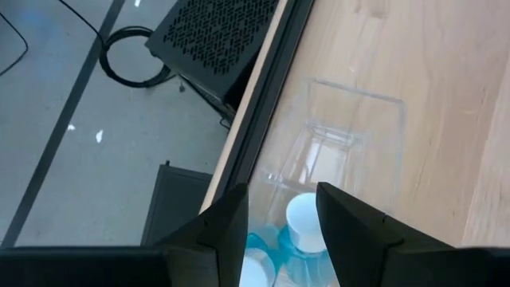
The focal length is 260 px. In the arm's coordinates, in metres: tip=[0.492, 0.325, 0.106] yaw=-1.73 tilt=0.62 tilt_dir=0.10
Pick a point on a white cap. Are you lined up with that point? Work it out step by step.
White cap: pixel (307, 239)
Where the gripper would land, going straight down: (292, 200)
Offset right in the image: about 0.010 m
Offset up in the image: about -0.022 m
Image right, in the arm's axes = (cos(yaw), sin(yaw)) = (cos(-1.73), sin(-1.73)) = (-0.159, -0.987)
Image up, in the arm's axes = (-sin(yaw), cos(yaw)) = (0.987, -0.159)
Move = offset right * image right + offset up * image up = 0.010 * (-0.159, -0.987) + (-0.022) * (0.987, -0.159) = (-0.023, -0.006) m
Target = tip + move = (0.492, 0.325) + (-0.023, -0.006) = (0.469, 0.319) m
Length of the move = sqrt((-0.023)^2 + (-0.006)^2) = 0.024 m
Lined up (within 0.02 m)? 0.024 >= 0.02, so no
